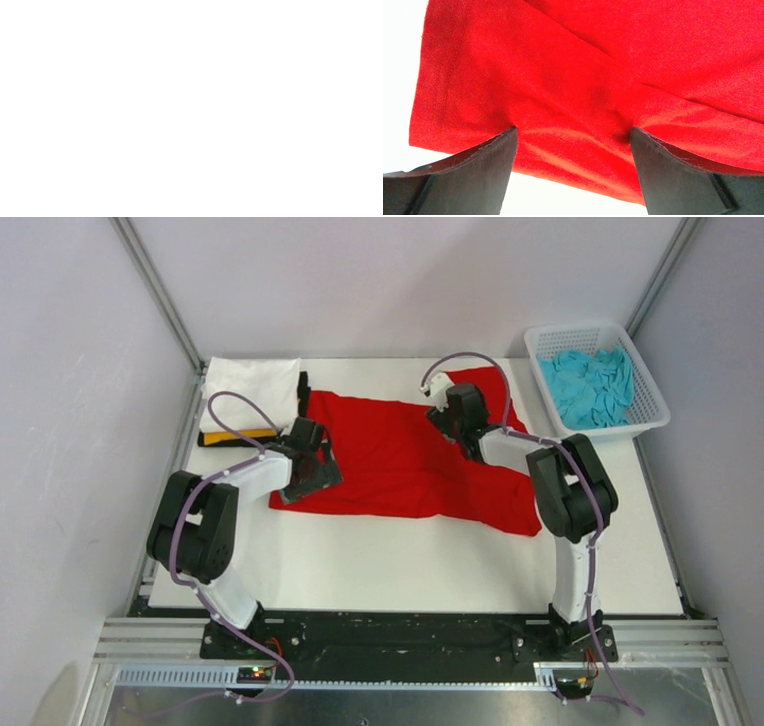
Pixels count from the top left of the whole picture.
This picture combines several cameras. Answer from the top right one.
What distance is the red cloth @ (562, 80) from the camera at? I need it in centimetres. In this image, the depth of the red cloth @ (562, 80) is roughly 13.8 cm.
What distance is point (635, 82) from the camera at? I need it in centimetres. In this image, the depth of point (635, 82) is roughly 14.4 cm.
What distance is point (552, 173) from the camera at? I need it in centimetres. In this image, the depth of point (552, 173) is roughly 16.7 cm.
What distance is point (609, 43) from the camera at? I need it in centimetres. In this image, the depth of point (609, 43) is roughly 13.3 cm.
What distance is point (511, 41) from the camera at? I need it in centimetres. In this image, the depth of point (511, 41) is roughly 12.3 cm.
What distance is point (688, 132) from the camera at? I need it in centimetres. In this image, the depth of point (688, 132) is roughly 16.8 cm.
Using depth, how far is point (688, 132) from the red cloth @ (562, 80)? I need it in centimetres. The distance from point (688, 132) to the red cloth @ (562, 80) is 11.9 cm.
